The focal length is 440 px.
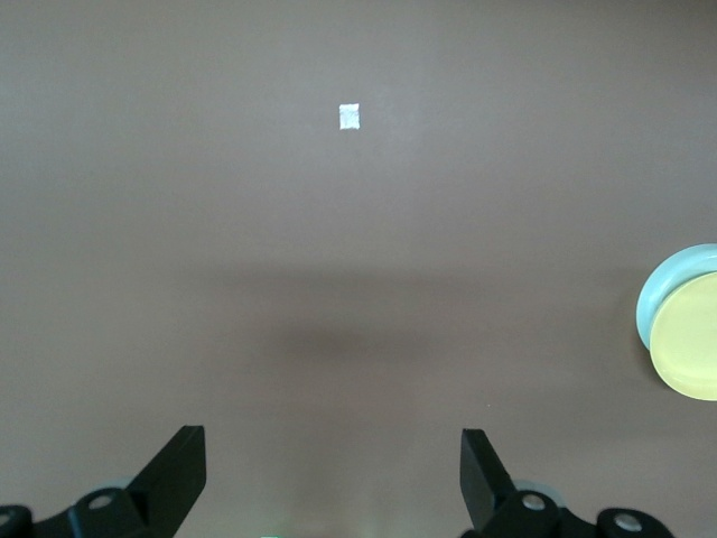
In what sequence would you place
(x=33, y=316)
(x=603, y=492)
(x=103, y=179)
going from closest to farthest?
(x=103, y=179) → (x=33, y=316) → (x=603, y=492)

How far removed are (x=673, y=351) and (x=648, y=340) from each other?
3.3cm

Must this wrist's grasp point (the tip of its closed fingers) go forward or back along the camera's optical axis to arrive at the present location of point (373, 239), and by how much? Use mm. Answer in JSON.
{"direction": "forward", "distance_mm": 414}

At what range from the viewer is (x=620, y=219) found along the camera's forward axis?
22.59 inches

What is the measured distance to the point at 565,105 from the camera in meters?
0.544

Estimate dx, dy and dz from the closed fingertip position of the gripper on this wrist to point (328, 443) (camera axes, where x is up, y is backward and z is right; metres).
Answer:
(-0.189, -0.480, -0.039)

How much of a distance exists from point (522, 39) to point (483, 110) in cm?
9.4

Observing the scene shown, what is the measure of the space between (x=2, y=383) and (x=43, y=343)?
91mm

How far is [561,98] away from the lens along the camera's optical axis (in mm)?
541

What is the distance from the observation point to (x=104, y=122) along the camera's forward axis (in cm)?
54.7

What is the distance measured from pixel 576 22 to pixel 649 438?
589mm

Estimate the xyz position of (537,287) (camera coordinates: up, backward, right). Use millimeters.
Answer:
(-19, -593, 240)

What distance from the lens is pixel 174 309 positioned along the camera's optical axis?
600 millimetres

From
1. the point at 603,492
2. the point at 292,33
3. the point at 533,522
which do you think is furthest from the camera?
the point at 603,492

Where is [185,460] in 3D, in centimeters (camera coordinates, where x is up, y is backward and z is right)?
(-5.8, -13.4, -5.5)

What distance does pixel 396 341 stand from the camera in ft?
1.998

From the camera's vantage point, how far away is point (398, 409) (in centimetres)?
63.2

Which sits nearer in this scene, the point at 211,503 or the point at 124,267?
the point at 124,267

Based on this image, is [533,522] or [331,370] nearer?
[533,522]

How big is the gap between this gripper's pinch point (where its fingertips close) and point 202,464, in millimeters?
48

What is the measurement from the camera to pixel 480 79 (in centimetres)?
53.7

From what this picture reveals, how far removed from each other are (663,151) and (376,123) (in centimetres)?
37.2

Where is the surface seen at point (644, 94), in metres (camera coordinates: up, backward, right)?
(0.225, -0.541, 0.355)

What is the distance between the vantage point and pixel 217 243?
580 mm

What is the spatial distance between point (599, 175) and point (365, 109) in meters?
0.316

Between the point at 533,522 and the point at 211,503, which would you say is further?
the point at 211,503

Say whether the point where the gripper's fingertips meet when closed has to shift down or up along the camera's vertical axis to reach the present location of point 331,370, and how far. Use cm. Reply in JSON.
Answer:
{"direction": "down", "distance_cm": 7.5}
